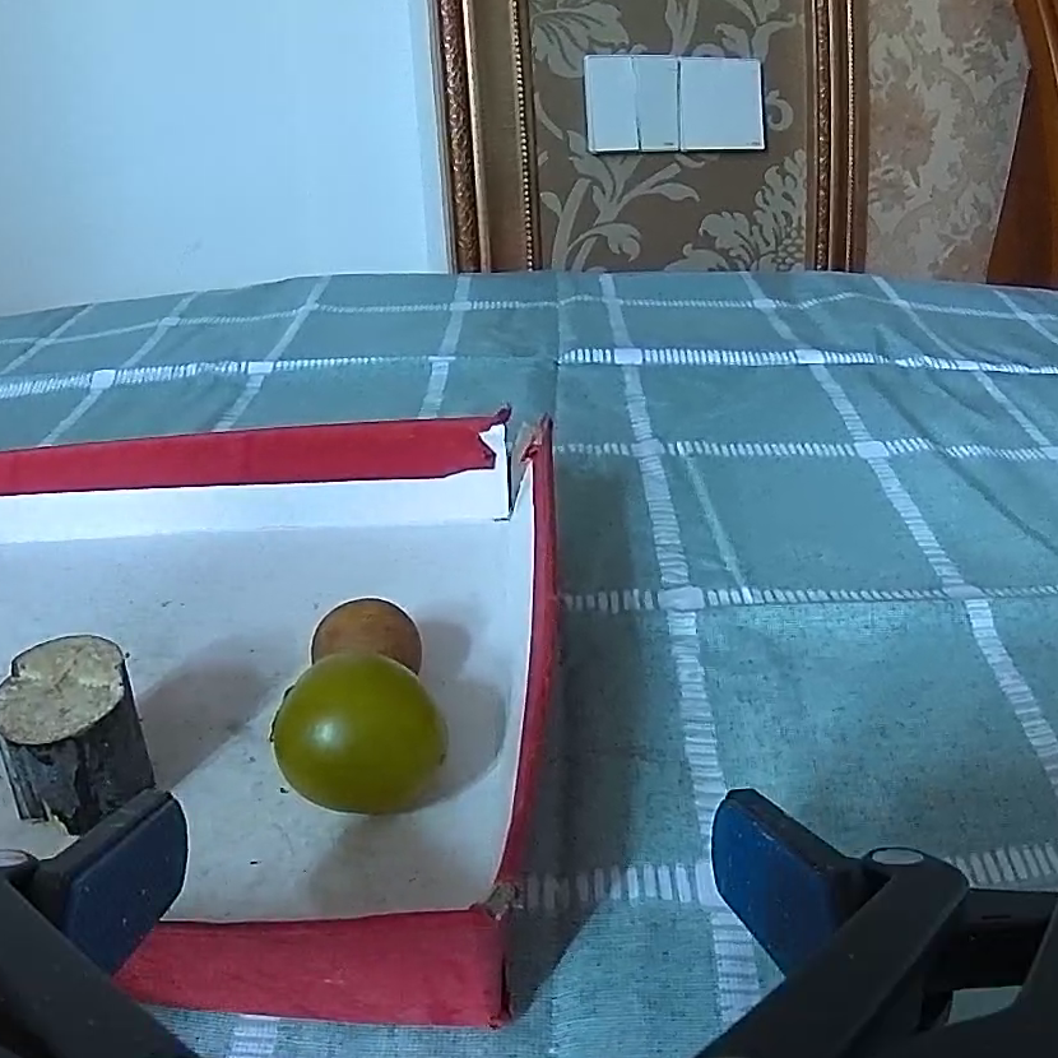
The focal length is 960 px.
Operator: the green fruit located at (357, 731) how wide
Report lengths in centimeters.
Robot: 3.4 centimeters
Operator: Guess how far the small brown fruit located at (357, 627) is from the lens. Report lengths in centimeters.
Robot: 22.3 centimeters
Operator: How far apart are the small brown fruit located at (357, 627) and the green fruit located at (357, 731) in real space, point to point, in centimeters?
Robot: 4.0 centimeters
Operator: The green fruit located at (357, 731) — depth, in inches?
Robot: 7.4 inches
